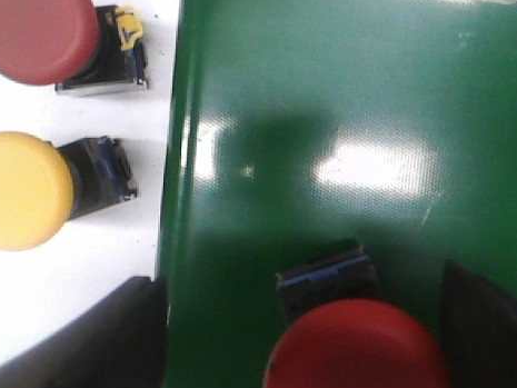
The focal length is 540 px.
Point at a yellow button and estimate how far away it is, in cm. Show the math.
Pixel: (9, 180)
Opposite edges: (11, 132), (11, 249)
Size in pixels = 249 - 132 = 117 px
Actual size ≈ 3.7 cm
Depth = focal length * actual size / size in pixels = 540 * 3.7 / 117 = 17.1 cm
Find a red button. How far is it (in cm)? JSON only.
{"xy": [358, 387], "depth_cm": 11.0}
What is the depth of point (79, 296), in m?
0.252
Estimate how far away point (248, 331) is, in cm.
18.5
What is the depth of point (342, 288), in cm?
15.4
